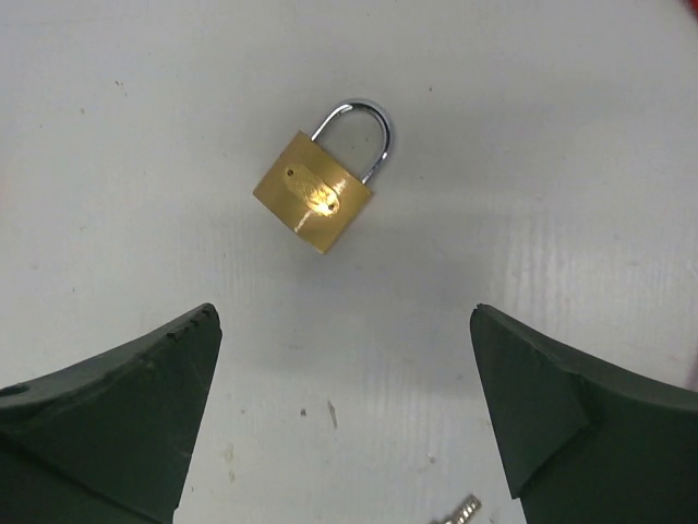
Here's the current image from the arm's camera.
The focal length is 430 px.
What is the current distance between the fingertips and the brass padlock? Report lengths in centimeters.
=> 7.5cm
